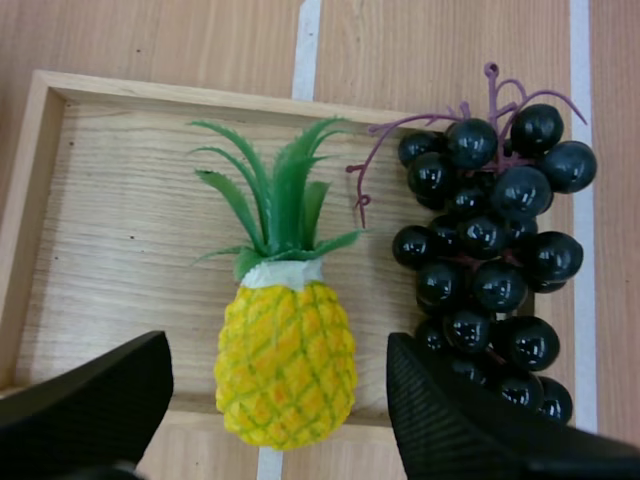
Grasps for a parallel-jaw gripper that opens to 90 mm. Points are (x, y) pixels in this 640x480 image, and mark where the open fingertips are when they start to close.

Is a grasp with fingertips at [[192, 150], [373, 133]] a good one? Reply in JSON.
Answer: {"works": false, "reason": "off_balance"}

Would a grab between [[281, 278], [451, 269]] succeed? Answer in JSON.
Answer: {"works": false, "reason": "finger_hits_object"}

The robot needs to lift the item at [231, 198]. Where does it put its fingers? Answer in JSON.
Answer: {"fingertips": [[200, 287], [358, 279]]}

